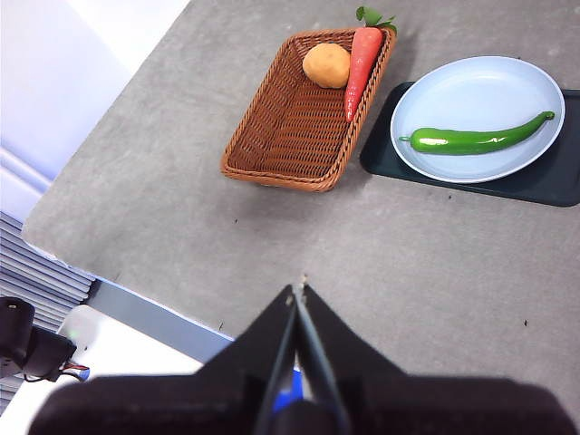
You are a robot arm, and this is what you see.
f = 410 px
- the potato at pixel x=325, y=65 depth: 23.5 in
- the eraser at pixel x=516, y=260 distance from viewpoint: eraser not found
